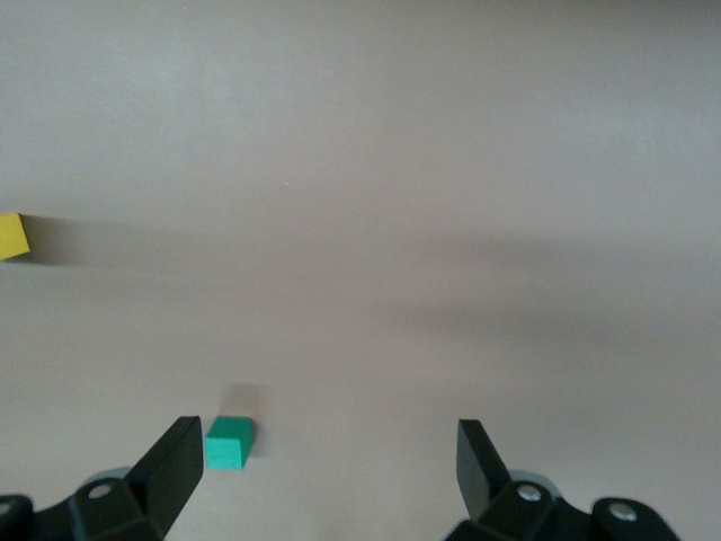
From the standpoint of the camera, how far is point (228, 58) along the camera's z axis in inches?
18.95

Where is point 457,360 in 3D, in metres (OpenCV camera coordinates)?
(0.125, 0.116, 0.575)

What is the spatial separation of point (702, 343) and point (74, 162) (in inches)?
32.19

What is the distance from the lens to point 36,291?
0.561 meters

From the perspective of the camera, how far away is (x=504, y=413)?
0.595 metres

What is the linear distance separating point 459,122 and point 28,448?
74.4cm

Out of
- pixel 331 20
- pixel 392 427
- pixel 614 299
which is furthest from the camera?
pixel 392 427

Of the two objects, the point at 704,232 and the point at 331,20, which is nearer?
the point at 331,20

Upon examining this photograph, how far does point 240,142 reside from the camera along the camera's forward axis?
19.91 inches

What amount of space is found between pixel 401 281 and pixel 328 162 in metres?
0.169

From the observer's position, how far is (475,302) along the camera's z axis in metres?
0.553

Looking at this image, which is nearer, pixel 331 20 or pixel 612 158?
pixel 331 20

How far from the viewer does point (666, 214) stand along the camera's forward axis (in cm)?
51.8

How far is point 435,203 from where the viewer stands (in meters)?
0.520

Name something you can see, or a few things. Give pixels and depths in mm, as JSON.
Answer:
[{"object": "green cube", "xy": [228, 441], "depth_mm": 560}]

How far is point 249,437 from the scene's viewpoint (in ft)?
1.956

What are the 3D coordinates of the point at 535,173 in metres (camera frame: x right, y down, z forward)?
(0.201, -0.116, 0.508)

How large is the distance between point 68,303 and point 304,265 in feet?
1.044
